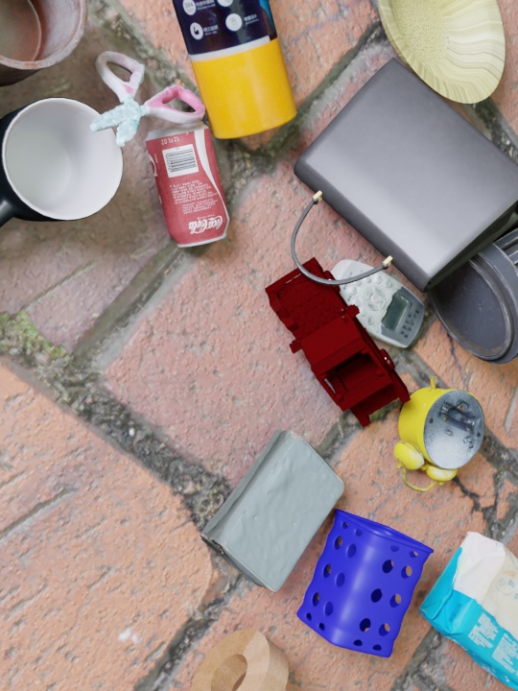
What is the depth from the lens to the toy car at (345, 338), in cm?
82.3
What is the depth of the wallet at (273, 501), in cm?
82.3
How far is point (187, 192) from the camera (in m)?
0.711
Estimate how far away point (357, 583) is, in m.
0.827
